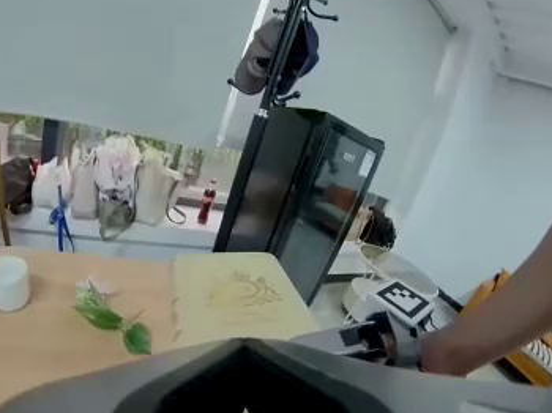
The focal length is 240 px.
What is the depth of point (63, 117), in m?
0.879
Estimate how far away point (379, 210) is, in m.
1.931
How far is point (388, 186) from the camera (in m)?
1.967
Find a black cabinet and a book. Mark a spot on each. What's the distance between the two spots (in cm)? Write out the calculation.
Black cabinet: pixel (308, 204), depth ≈ 85.0 cm
Book: pixel (237, 295), depth ≈ 27.6 cm
Difference in the image plane ≈ 28.7 cm
Depth difference = 85.0 − 27.6 = 57.4 cm
Total distance = √(difference in the image plane² + depth difference²) = √(28.7² + 57.4²) = 64.2 cm
